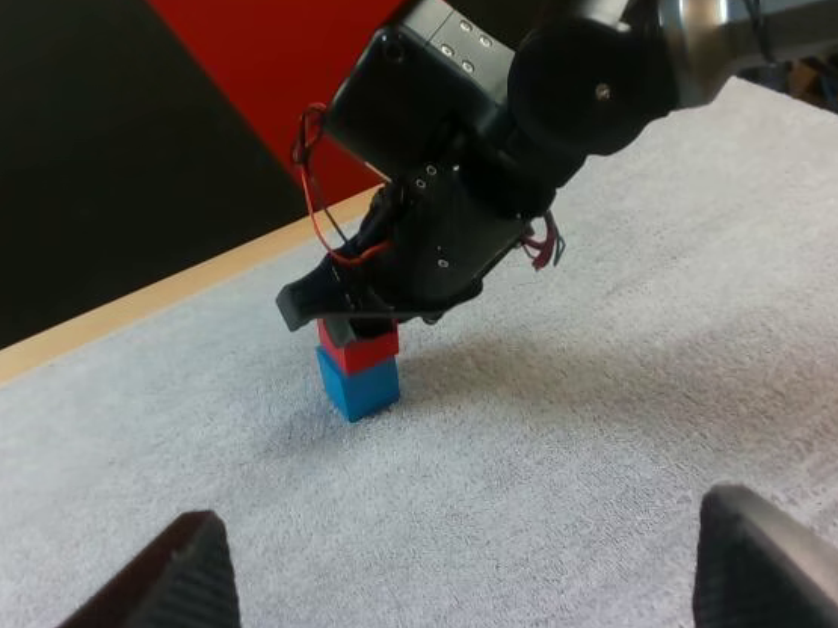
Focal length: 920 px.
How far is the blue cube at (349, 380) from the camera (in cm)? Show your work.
Physical span ≈ 5.1 cm
Edges: (324, 386), (395, 372)
Span in pixels = √((395 - 324)² + (386 - 372)²) = 72 px
Depth = focal length · physical span / span in pixels = 920 · 5.1 / 72 = 65.2 cm
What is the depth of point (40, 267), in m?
1.05
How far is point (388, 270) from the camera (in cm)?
47.8
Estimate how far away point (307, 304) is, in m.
0.49
